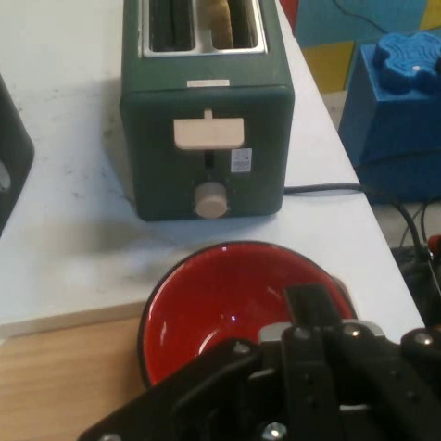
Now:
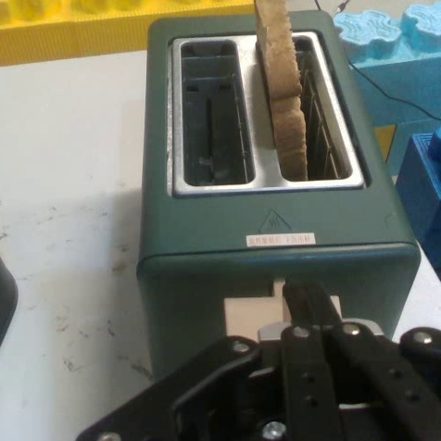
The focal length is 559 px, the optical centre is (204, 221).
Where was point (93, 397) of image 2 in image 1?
[92, 214]
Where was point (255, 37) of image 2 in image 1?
out of view
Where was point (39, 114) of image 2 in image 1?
[39, 18]
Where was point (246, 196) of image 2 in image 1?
[189, 58]
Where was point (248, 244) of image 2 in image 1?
[188, 85]
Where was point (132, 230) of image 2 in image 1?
[117, 107]
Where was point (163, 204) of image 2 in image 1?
[135, 62]
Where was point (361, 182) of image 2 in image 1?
[264, 49]
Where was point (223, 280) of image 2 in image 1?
[173, 109]
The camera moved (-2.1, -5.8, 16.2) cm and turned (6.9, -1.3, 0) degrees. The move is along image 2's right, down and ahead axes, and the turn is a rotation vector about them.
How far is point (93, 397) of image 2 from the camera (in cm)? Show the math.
In image 1: (92, 214)
Lens distortion: small
With the camera's turn undone = (92, 214) rotated by (-6.9, 1.3, 0) degrees = (105, 281)
Shift in y = 281 - 397 = -116 px
Pixels from centre = 281 - 221 = 60 px
Depth = (focal length * move down - pixels from centre * move ahead) / shift = (559 * (-5.8) - 60 * 16.2) / (-116) = (-3242.2 - 972) / (-116) = -4214.2 / (-116) = 36.3 cm
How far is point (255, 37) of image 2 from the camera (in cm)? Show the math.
In image 1: out of view, so can't triangulate
Depth: about 35.5 cm
